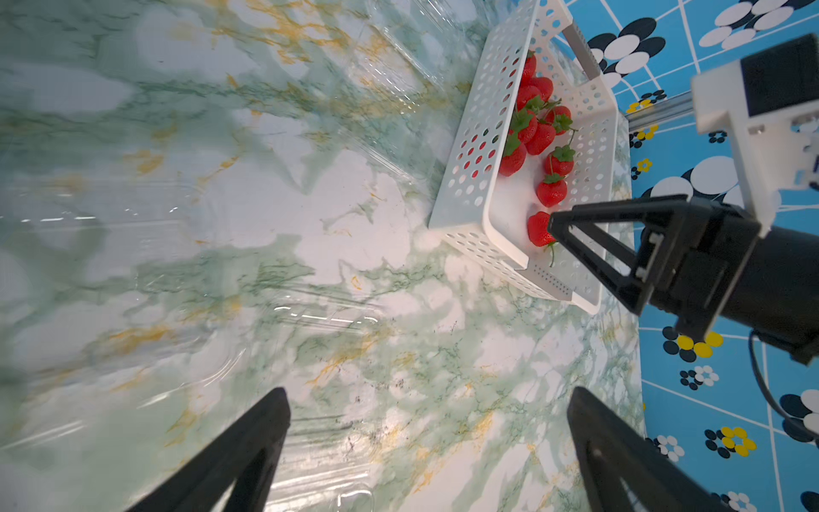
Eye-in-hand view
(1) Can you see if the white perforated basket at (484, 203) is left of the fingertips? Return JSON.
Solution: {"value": false}
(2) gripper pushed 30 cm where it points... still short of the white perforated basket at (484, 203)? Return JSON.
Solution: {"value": false}
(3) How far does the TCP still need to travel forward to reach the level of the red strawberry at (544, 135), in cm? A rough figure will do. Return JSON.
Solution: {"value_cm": 33}
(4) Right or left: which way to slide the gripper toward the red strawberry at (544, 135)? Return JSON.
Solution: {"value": "right"}
